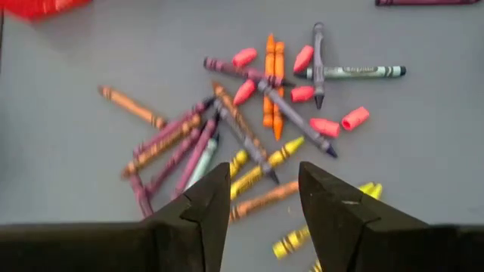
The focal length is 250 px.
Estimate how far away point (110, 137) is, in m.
0.24
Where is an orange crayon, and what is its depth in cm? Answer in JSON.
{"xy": [277, 122], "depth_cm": 21.1}
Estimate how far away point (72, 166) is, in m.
0.24
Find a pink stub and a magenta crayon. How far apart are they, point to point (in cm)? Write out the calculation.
Pink stub: at (358, 115), depth ~ 20.1 cm
Magenta crayon: at (214, 64), depth ~ 23.6 cm
Gap across the image ~ 13.3 cm
Depth gap = 23.6 - 20.1 = 3.5 cm
Straight-line distance = sqrt(gap across the image**2 + depth gap**2) = sqrt(13.3**2 + 3.5**2) = 13.8 cm
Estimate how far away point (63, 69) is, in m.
0.27
